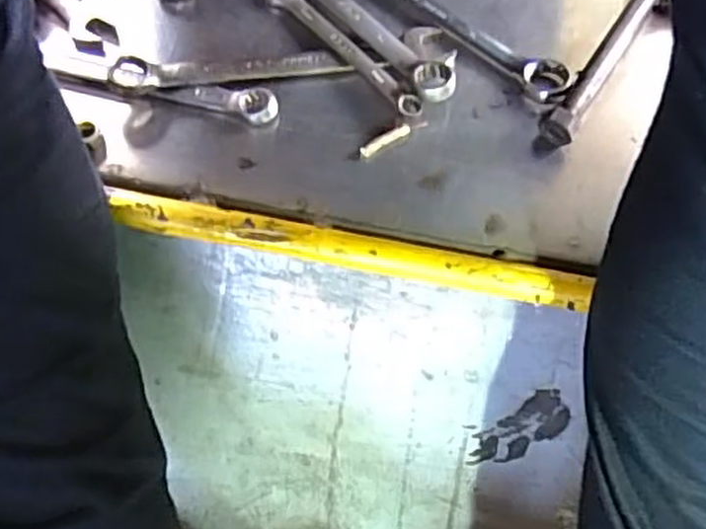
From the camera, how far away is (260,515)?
0.43 meters

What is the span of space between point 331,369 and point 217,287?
0.07 metres

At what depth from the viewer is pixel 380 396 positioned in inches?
15.36

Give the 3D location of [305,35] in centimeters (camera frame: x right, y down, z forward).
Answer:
(-2.5, -12.0, 38.5)

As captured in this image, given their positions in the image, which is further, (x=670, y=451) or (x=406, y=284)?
(x=406, y=284)

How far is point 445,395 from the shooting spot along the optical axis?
385 mm

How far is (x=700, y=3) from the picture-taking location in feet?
0.79

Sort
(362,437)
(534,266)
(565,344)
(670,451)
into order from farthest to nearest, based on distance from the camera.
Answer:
(362,437)
(565,344)
(534,266)
(670,451)

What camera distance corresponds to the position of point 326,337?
381 mm

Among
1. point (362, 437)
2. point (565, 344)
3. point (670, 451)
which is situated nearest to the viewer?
point (670, 451)

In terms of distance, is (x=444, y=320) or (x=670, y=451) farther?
(x=444, y=320)

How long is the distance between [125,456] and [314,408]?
109 millimetres

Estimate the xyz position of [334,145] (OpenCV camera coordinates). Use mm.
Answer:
(-9, -58, 361)

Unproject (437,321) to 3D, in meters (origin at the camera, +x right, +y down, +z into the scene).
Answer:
(0.042, 0.027, 0.368)

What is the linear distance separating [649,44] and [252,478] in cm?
32.7

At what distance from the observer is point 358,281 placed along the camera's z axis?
36.7 centimetres

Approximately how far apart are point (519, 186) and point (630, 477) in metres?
0.14

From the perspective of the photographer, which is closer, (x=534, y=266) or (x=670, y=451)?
(x=670, y=451)

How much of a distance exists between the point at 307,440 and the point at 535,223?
16.7 centimetres

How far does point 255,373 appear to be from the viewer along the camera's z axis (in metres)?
0.39

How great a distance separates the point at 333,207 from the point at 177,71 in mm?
104

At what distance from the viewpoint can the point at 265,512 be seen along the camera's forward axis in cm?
43.0

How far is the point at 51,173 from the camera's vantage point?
30.1cm
